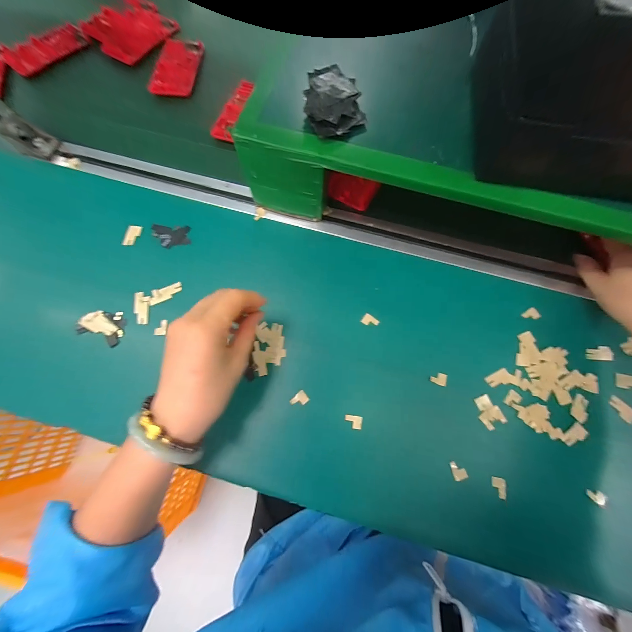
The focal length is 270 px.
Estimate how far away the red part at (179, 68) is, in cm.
41.9
